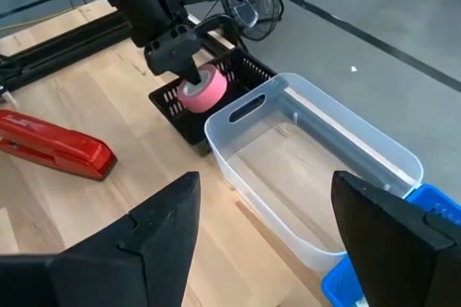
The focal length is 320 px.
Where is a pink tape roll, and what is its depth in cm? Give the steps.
Pixel: (200, 96)
Endpoints: (185, 105), (221, 73)
Span in pixels = √((221 - 185)² + (105 - 73)²) = 48 px
Real span ≈ 6.1 cm
Distance from the camera = focal length × real span / span in pixels = 320 × 6.1 / 48 = 40.7 cm
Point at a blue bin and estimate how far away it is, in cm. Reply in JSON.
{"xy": [341, 285], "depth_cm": 27.6}
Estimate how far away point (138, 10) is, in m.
0.33
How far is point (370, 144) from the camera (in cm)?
35.8
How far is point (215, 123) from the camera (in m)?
0.37
